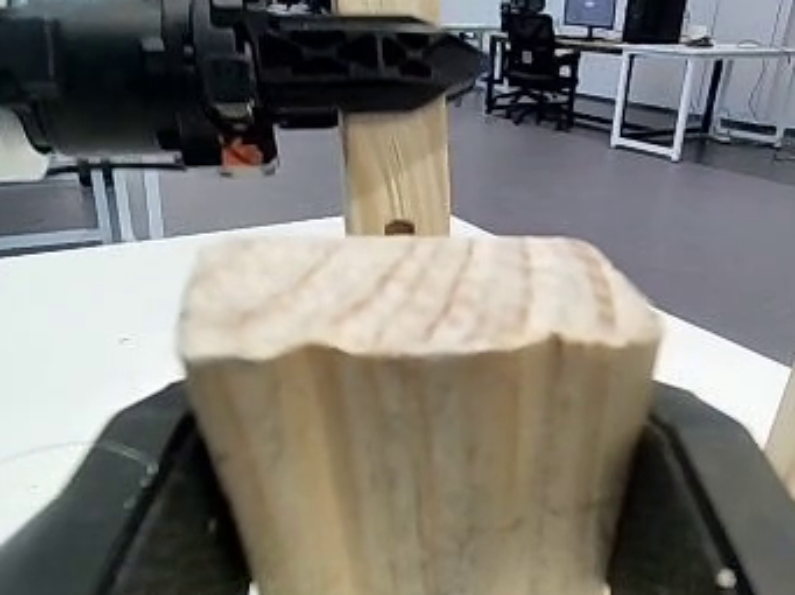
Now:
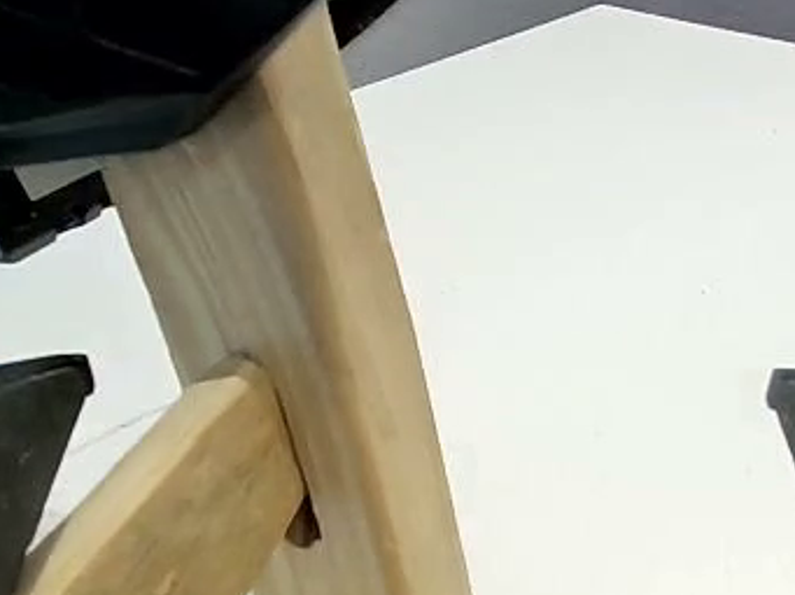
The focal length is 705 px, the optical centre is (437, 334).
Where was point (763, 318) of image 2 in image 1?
hidden
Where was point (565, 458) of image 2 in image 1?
out of view
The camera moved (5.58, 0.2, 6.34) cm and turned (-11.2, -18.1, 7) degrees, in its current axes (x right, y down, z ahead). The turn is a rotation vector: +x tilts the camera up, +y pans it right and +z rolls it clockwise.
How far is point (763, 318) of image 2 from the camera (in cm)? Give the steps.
Same point in image 1: hidden, so can't triangulate
Depth by eye ≈ 30.1 cm
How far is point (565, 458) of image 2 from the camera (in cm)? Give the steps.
Same point in image 1: out of view, so can't triangulate
Depth by eye ≈ 26.4 cm
